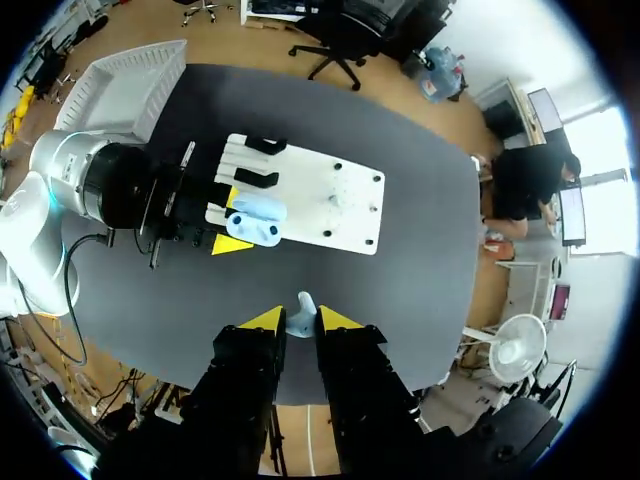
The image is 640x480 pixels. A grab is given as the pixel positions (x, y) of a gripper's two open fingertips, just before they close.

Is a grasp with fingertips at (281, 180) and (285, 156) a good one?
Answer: No

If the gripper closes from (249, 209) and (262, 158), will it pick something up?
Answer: No

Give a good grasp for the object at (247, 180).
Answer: [[253, 194], [259, 168]]

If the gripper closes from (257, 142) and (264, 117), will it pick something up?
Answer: No

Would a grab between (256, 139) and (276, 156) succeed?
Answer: No

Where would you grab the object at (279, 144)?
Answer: [[261, 159], [268, 137]]

